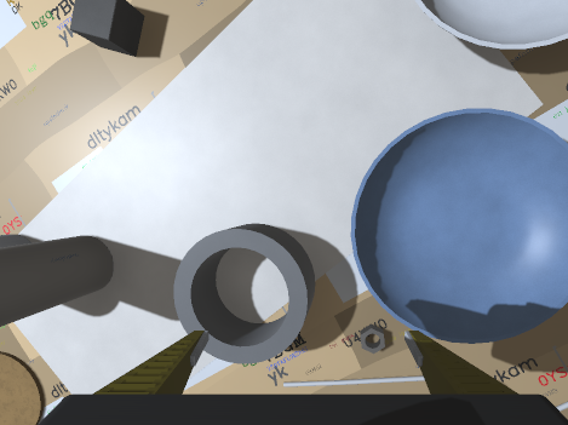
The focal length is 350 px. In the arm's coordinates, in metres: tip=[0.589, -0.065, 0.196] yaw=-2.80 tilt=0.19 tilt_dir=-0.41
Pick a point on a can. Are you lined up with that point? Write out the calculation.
Can: pixel (51, 274)
Spot straight below the gripper: (331, 264)
Offset right in the picture ≈ -0.200 m
Offset up in the picture ≈ 0.001 m
Picture right, in the arm's axes = (cos(yaw), sin(yaw)) = (cos(-2.80), sin(-2.80)) = (-0.942, -0.335)
Picture up, in the arm's axes = (-sin(yaw), cos(yaw)) = (0.335, -0.942)
Move = offset right × picture right + offset up × picture up = -0.200 × (-0.942, -0.335) + 0.001 × (0.335, -0.942) = (0.189, 0.066) m
New position = tip + move = (0.589, -0.065) + (0.189, 0.066) = (0.778, 0.001) m
Length of the move = √(0.189² + 0.066²) = 0.200 m
Lined up (within 0.02 m)? 0.200 ≥ 0.02, so no
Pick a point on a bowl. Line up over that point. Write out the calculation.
Bowl: pixel (475, 225)
Spot straight below the gripper: (331, 264)
Offset right in the picture ≈ 0.112 m
Offset up in the picture ≈ 0.035 m
Picture right, in the arm's axes = (cos(yaw), sin(yaw)) = (cos(-2.80), sin(-2.80)) = (-0.942, -0.335)
Picture up, in the arm's axes = (-sin(yaw), cos(yaw)) = (0.335, -0.942)
Move = offset right × picture right + offset up × picture up = 0.112 × (-0.942, -0.335) + 0.035 × (0.335, -0.942) = (-0.094, -0.070) m
New position = tip + move = (0.589, -0.065) + (-0.094, -0.070) = (0.495, -0.135) m
Length of the move = √((-0.094)² + (-0.070)²) = 0.117 m
Lined up to begin with (within 0.02 m)? 0.117 ≥ 0.02, so no
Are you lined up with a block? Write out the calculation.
Block: pixel (108, 24)
Spot straight below the gripper: (331, 264)
Offset right in the picture ≈ -0.170 m
Offset up in the picture ≈ 0.188 m
Picture right, in the arm's axes = (cos(yaw), sin(yaw)) = (cos(-2.80), sin(-2.80)) = (-0.942, -0.335)
Picture up, in the arm's axes = (-sin(yaw), cos(yaw)) = (0.335, -0.942)
Move = offset right × picture right + offset up × picture up = -0.170 × (-0.942, -0.335) + 0.188 × (0.335, -0.942) = (0.223, -0.120) m
New position = tip + move = (0.589, -0.065) + (0.223, -0.120) = (0.812, -0.185) m
Length of the move = √(0.223² + (-0.120)²) = 0.253 m
Lined up (within 0.02 m)? 0.253 ≥ 0.02, so no
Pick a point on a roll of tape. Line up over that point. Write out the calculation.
Roll of tape: pixel (214, 315)
Spot straight below the gripper: (331, 264)
Offset right in the picture ≈ -0.095 m
Offset up in the picture ≈ -0.041 m
Picture right, in the arm's axes = (cos(yaw), sin(yaw)) = (cos(-2.80), sin(-2.80)) = (-0.942, -0.335)
Picture up, in the arm's axes = (-sin(yaw), cos(yaw)) = (0.335, -0.942)
Move = offset right × picture right + offset up × picture up = -0.095 × (-0.942, -0.335) + (-0.041) × (0.335, -0.942) = (0.076, 0.070) m
New position = tip + move = (0.589, -0.065) + (0.076, 0.070) = (0.665, 0.005) m
Length of the move = √(0.076² + 0.070²) = 0.103 m
Lined up to begin with (within 0.02 m)? 0.103 ≥ 0.02, so no
